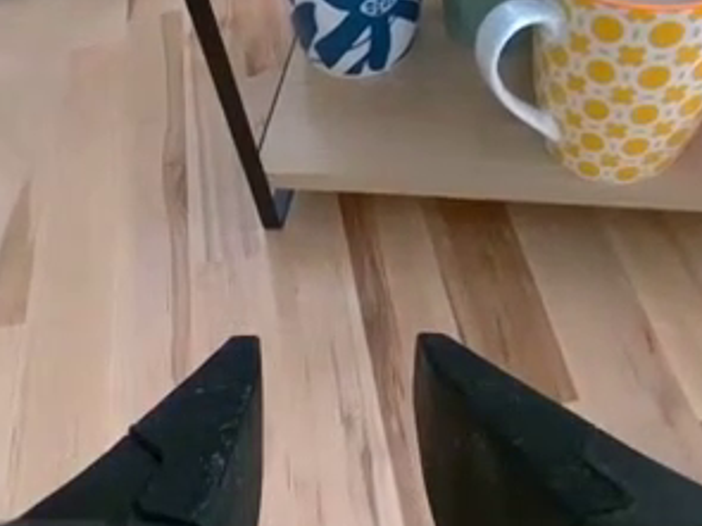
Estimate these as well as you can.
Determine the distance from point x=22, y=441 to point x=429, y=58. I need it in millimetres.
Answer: ~298 mm.
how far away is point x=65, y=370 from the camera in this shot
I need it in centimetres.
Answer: ~39.0 cm.
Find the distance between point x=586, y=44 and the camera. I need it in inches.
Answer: ~12.1 in.
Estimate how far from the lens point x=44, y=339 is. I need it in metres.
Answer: ~0.404 m.
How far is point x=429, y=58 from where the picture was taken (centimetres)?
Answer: ~43.9 cm.
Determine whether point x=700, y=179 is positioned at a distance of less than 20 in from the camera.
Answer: Yes.
